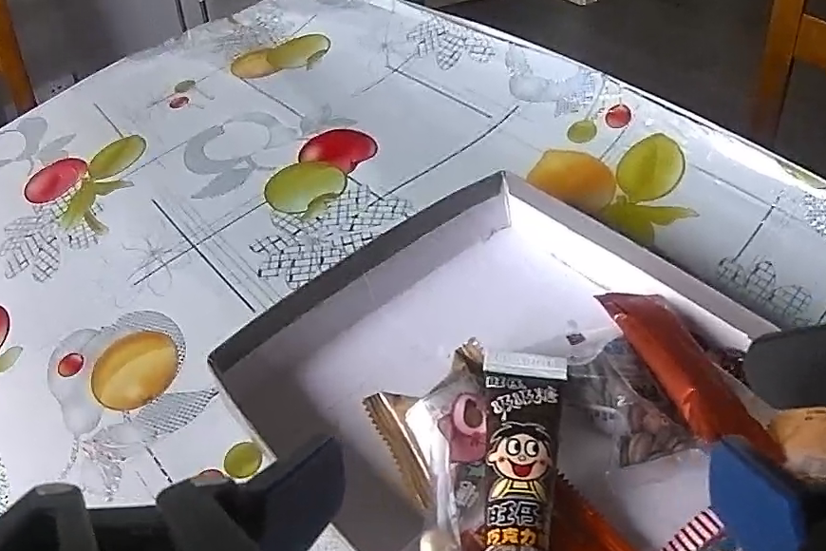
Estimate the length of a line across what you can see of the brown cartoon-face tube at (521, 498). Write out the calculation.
Actual size ≈ 2.5 cm
Endpoints: (486, 496), (553, 500)
Size in the image = √((553 − 486)² + (500 − 496)²) = 67 px
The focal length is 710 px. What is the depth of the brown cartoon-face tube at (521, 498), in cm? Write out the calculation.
Depth = focal length × actual size / size in the image = 710 × 2.5 / 67 = 26.5 cm
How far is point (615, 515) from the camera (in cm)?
27.4
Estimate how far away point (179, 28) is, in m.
1.38
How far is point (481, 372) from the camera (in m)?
0.29
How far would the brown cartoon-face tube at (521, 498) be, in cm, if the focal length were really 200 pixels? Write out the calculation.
Depth = focal length × actual size / size in the image = 200 × 2.5 / 67 = 7.5 cm
